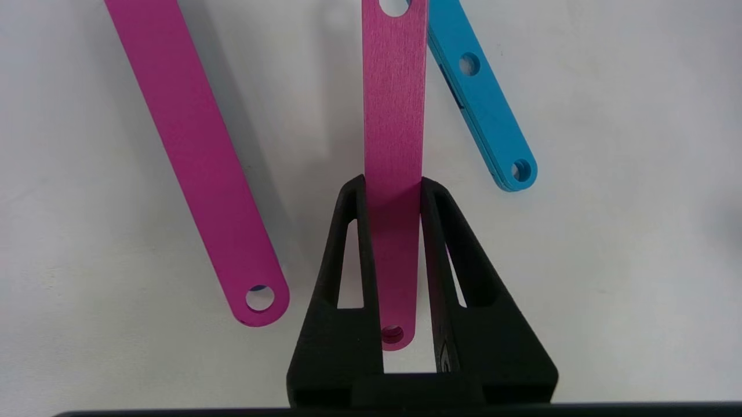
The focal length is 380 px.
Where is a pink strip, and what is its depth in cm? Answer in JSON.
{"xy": [148, 19], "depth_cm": 10.9}
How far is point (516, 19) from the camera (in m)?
0.17
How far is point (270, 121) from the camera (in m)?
0.14
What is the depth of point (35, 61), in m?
0.12
